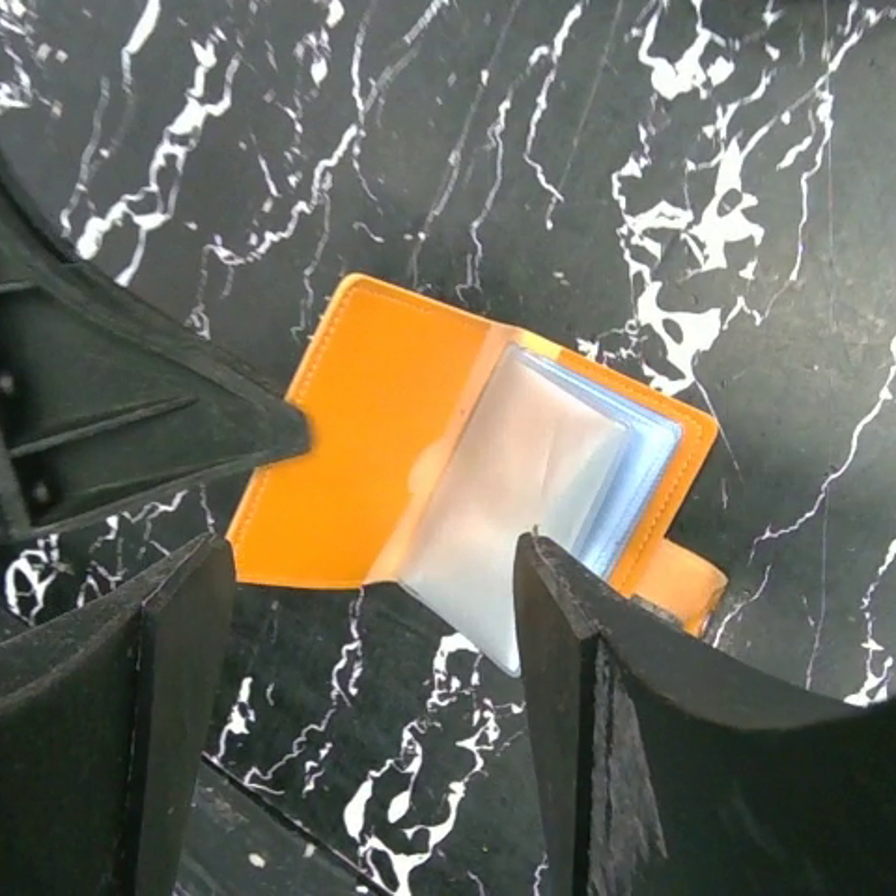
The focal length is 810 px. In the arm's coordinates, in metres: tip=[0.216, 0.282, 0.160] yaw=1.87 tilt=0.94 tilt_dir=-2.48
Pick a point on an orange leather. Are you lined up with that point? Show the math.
Orange leather: at (400, 359)
Going straight down, the gripper lands at: (541, 506)
Error right in the picture ≈ -0.035 m
Error up in the picture ≈ 0.044 m
Picture right, in the arm's axes = (cos(yaw), sin(yaw)) = (cos(1.87), sin(1.87)) = (-0.295, 0.956)
Picture up, in the arm's axes = (-sin(yaw), cos(yaw)) = (-0.956, -0.295)
Move = error right * picture right + error up * picture up = -0.035 * (-0.295, 0.956) + 0.044 * (-0.956, -0.295) = (-0.032, -0.046) m
New position = tip + move = (0.216, 0.282) + (-0.032, -0.046) = (0.184, 0.236) m
Distance to move = sqrt((-0.032)^2 + (-0.046)^2) = 0.056 m
Lined up (within 0.02 m)? 0.056 >= 0.02, so no
